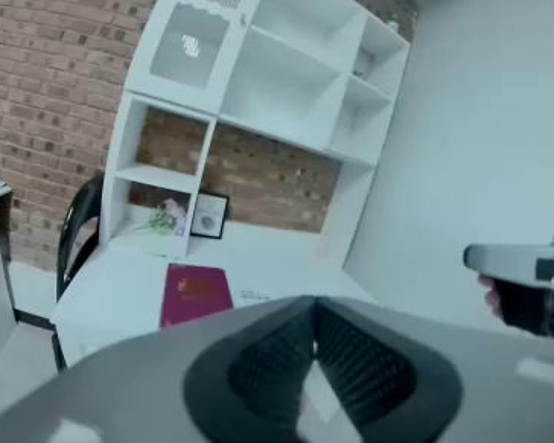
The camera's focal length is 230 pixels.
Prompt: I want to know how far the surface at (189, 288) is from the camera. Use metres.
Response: 0.601 m

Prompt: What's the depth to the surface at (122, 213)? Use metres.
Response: 0.853 m

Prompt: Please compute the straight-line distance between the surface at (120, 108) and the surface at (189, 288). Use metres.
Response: 0.558 m

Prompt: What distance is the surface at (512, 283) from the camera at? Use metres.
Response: 0.146 m

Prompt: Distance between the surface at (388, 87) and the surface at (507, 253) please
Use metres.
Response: 1.044 m

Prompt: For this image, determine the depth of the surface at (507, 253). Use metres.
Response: 0.130 m

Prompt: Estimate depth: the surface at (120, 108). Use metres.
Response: 0.585 m

